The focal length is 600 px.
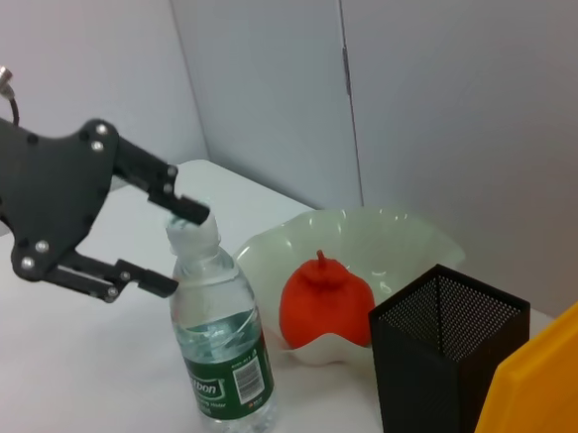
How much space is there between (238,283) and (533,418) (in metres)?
0.199

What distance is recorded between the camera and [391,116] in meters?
0.575

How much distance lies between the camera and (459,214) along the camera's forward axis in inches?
21.73

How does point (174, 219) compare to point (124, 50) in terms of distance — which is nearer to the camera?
point (174, 219)

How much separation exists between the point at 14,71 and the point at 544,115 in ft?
2.184

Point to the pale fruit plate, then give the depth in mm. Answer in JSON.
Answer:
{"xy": [413, 234], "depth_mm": 578}

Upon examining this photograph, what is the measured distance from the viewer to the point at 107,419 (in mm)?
499

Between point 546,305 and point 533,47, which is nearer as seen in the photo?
point 533,47

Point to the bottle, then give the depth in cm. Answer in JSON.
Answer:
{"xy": [222, 358], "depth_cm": 41.3}

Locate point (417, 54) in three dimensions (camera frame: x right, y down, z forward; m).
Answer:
(0.111, -0.139, 0.515)

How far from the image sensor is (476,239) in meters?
0.548

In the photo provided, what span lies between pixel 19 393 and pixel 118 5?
54.7cm

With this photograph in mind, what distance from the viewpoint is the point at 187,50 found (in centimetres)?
90.5

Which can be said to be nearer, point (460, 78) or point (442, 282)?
point (442, 282)

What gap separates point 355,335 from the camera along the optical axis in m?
0.500

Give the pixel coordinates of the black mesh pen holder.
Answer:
(447, 364)

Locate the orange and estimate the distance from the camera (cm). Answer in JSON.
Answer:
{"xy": [318, 301], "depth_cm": 50.5}

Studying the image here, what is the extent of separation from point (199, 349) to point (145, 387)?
14.0cm

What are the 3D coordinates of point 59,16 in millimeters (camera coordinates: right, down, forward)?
(-304, -266, 811)

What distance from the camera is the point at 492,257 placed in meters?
0.541

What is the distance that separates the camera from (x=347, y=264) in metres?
0.617
